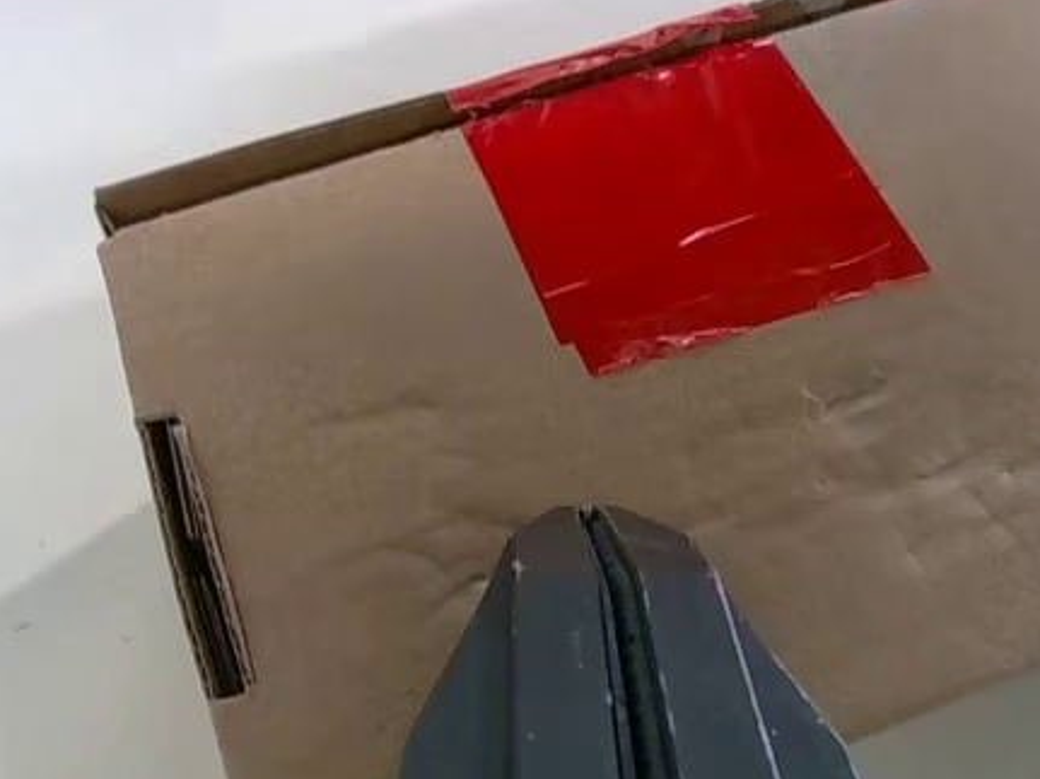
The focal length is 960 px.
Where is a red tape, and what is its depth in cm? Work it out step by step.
Position in the image: (691, 196)
Edges: (519, 253), (849, 151)
Size in the image = sqrt((849 - 519)^2 + (253 - 151)^2) = 345 px
Real size: about 4.5 cm
Distance = focal length * real size / size in the image = 960 * 4.5 / 345 = 12.5 cm
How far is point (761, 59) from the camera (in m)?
0.13
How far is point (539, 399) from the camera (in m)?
0.11
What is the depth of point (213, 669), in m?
0.10
